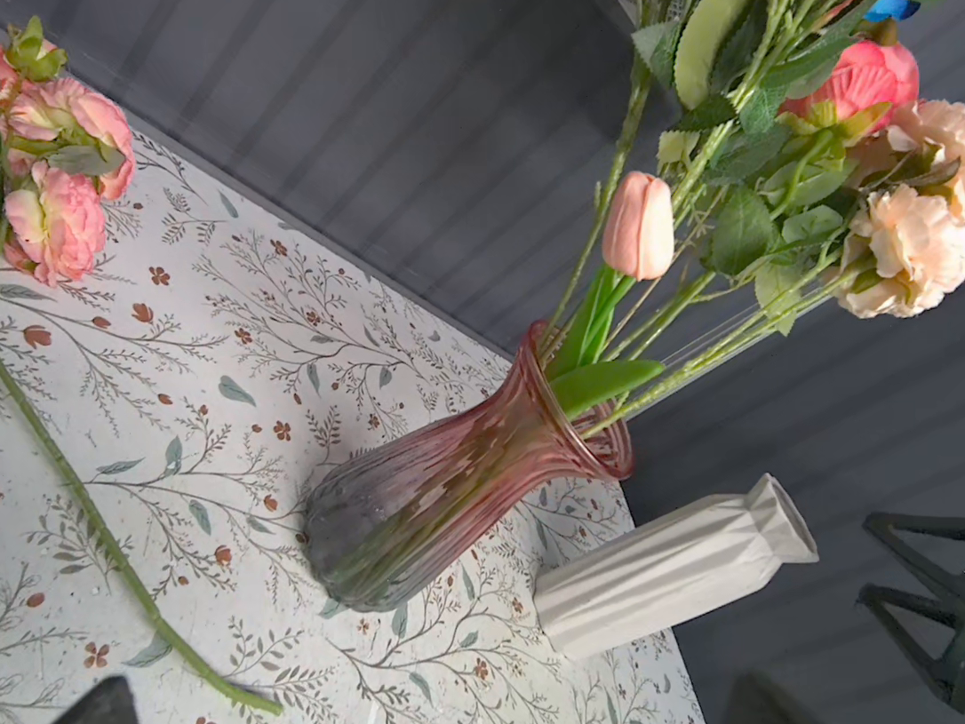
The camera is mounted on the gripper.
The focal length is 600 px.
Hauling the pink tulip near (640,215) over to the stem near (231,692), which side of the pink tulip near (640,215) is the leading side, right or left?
Left
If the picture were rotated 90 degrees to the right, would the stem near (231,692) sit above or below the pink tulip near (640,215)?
Above
